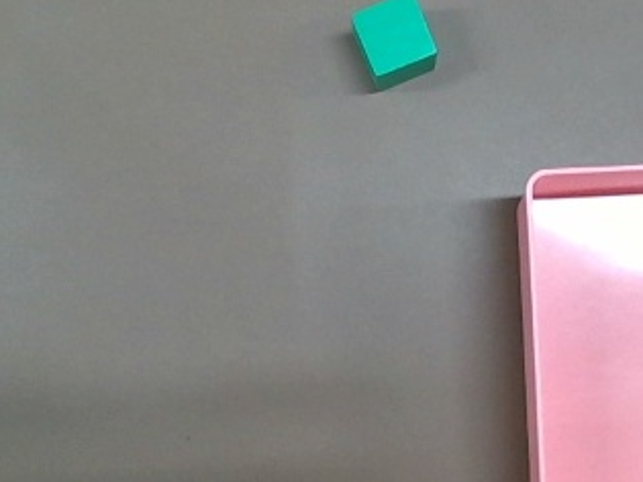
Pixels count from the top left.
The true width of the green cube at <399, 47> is 5.0 centimetres.
